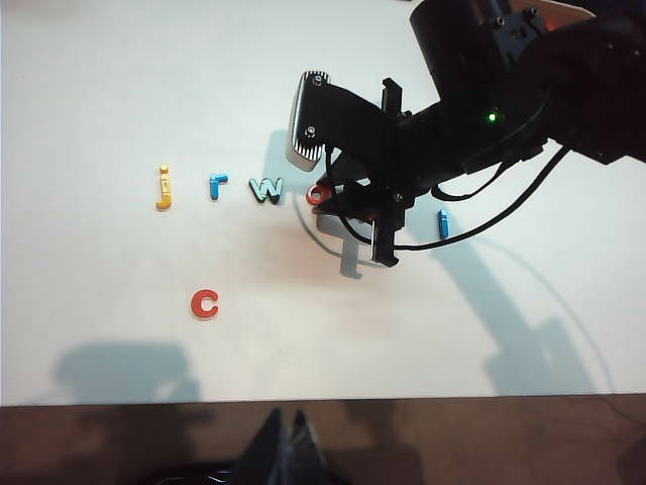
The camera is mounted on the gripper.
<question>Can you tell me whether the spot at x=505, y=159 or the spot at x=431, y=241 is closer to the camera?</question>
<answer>The spot at x=505, y=159.</answer>
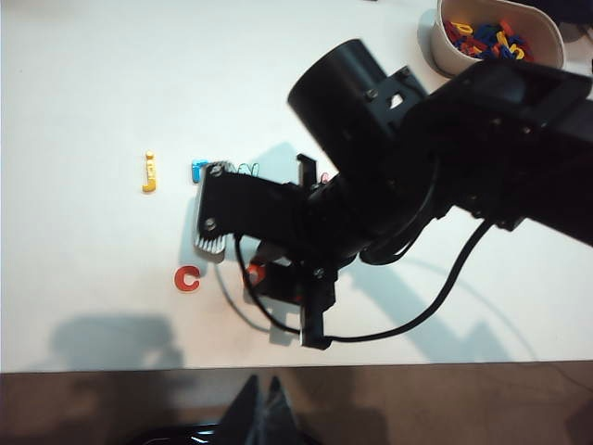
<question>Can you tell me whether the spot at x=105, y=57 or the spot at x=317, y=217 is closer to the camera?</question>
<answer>The spot at x=317, y=217.</answer>
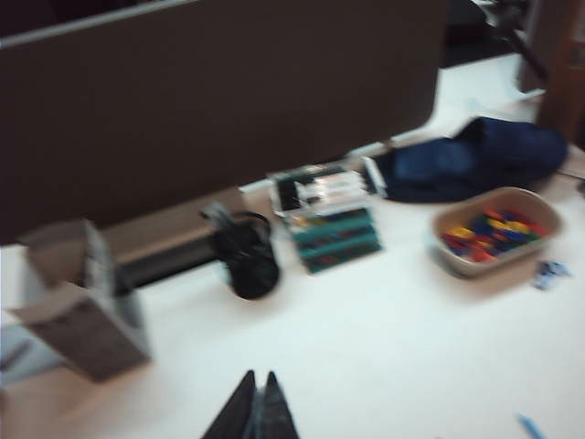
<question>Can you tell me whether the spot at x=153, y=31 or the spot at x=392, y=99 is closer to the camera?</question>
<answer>The spot at x=153, y=31.</answer>
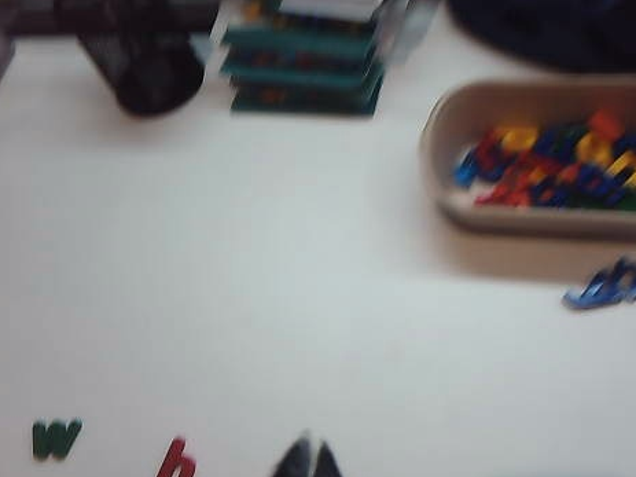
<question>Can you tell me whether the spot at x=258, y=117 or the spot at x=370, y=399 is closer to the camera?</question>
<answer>The spot at x=370, y=399.</answer>
